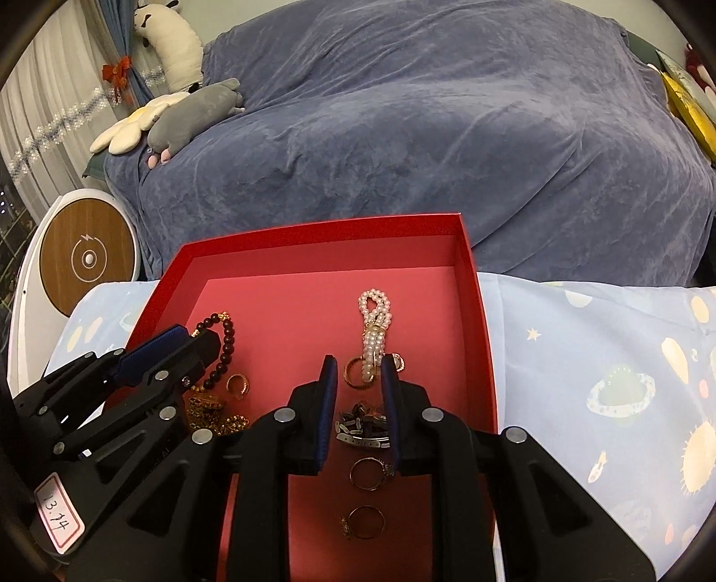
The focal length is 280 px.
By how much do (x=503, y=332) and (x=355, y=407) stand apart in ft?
0.338

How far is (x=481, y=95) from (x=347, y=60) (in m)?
0.494

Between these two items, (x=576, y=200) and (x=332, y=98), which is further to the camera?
(x=332, y=98)

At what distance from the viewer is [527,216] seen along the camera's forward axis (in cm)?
51.7

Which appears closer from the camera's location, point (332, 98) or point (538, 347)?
point (538, 347)

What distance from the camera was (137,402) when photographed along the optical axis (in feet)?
0.239

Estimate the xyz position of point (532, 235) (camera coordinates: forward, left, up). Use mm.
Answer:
(533, -400, 126)

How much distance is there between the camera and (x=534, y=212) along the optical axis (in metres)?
0.509

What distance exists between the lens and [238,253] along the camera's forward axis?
0.717 feet

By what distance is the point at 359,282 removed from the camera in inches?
8.26

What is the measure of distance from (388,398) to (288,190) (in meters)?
0.650

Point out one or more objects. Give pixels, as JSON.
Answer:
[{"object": "pale blue patterned cloth", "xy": [604, 367]}, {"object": "pearl strand", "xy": [375, 323]}]

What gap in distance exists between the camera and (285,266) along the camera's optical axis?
224mm

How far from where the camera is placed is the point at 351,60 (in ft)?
2.249

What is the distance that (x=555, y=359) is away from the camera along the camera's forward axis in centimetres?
13.5

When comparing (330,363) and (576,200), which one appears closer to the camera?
(330,363)

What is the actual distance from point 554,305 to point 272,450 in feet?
0.616

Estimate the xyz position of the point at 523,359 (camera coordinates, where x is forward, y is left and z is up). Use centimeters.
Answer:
(14.3, -10.1, -4.2)
